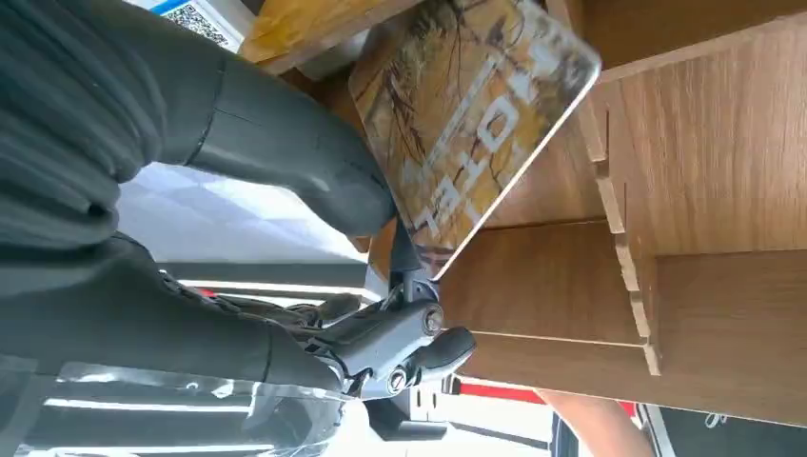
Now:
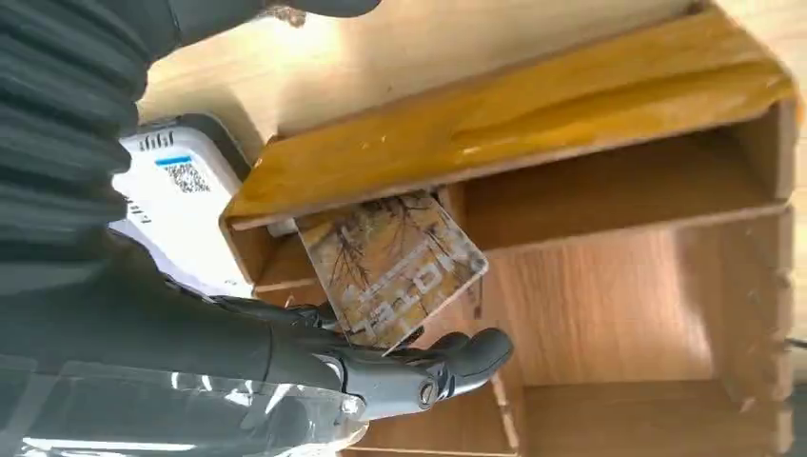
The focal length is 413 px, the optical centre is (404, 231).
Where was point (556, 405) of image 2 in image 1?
[702, 278]
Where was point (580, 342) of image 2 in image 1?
[756, 197]
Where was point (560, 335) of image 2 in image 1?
[723, 190]
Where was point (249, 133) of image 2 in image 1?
out of view
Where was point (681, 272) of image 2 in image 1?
out of view
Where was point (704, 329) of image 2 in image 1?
out of view
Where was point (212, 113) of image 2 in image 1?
out of view
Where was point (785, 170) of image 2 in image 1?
out of view
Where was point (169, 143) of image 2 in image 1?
out of view
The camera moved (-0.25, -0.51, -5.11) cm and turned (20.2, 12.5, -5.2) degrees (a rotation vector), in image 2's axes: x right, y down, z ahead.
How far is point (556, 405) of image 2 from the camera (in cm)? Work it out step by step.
Match in image 1: (702, 278)
Lens distortion: small
With the camera's turn undone = (702, 278) rotated by (-20.2, -12.5, 5.2) degrees = (594, 446)
Parallax in y = 446 - 405 = 41 px
Pixels from centre = 446 - 231 = 215 px
Depth = (focal length * move down - pixels from centre * move ahead) / parallax = (413 * (-0.51) - 215 * (-5.11)) / 41 = (-210.63 - (-1098.65)) / 41 = 888.02 / 41 = 21.7 cm
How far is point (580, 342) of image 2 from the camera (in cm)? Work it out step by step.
Match in image 1: (756, 197)
Lens distortion: small
With the camera's turn undone = (756, 197) rotated by (-20.2, -12.5, 5.2) degrees = (629, 366)
Parallax in x = 629 - 580 = 49 px
Pixels from centre = 629 - 404 = 225 px
Depth = (focal length * move right - pixels from centre * move ahead) / parallax = (413 * (-0.25) - 225 * (-5.11)) / 49 = (-103.25 - (-1149.75)) / 49 = 1046.5 / 49 = 21.4 cm
